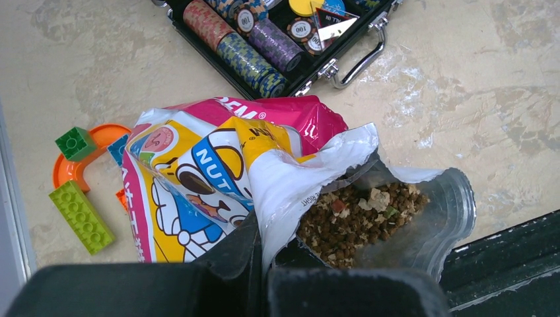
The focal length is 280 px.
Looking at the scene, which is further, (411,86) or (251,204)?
(411,86)

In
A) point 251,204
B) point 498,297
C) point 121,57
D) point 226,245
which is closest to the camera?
point 226,245

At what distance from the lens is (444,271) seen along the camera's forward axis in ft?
1.161

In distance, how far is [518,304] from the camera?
344mm

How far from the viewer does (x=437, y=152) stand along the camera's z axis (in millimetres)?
381

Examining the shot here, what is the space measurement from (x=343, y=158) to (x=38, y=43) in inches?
20.41

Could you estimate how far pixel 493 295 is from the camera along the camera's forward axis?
1.133 feet

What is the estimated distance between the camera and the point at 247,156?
0.117m

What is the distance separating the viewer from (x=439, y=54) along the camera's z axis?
0.401 metres

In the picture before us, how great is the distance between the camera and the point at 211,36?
0.367m

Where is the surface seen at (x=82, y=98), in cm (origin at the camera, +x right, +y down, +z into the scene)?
(-29.1, -8.9, 40.3)

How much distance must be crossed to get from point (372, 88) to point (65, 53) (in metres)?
0.450

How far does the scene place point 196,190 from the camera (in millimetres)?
140

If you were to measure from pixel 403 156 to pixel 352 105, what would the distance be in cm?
9.7

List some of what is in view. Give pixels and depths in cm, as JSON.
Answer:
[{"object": "kibble", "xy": [360, 218], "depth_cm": 26.1}]

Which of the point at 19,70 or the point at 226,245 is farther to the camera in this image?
the point at 19,70

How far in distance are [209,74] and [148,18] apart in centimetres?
13.0

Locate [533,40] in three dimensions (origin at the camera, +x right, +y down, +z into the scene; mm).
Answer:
(355, -172, 400)
